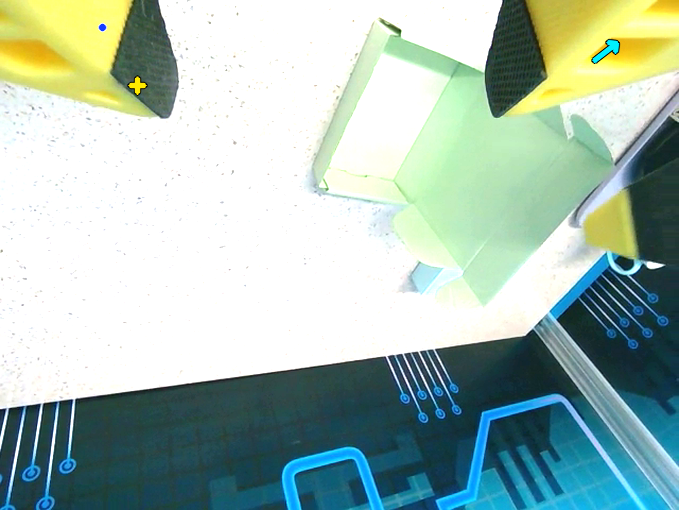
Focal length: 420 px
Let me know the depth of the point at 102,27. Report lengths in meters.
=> 0.066 metres
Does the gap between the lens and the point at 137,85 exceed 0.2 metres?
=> No
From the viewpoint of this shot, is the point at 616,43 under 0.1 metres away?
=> Yes
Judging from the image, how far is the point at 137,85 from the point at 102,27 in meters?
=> 0.012 metres
